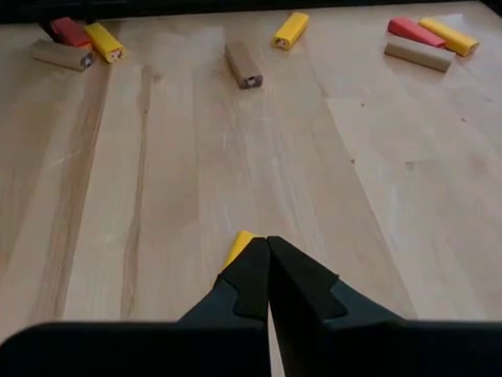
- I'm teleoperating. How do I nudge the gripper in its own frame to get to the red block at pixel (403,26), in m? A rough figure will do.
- Go 0.20 m right, 0.10 m up and 0.38 m forward.
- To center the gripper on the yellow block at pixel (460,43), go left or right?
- I'd say right.
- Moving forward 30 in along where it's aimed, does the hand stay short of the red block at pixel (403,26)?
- Nope
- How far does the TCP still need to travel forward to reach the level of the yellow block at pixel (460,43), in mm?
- Roughly 345 mm ahead of the tips.
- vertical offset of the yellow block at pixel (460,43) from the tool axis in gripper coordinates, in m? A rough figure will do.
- The gripper should go 0.08 m up.
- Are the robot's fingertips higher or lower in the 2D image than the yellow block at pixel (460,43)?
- The robot's fingertips are lower in the 2D image.
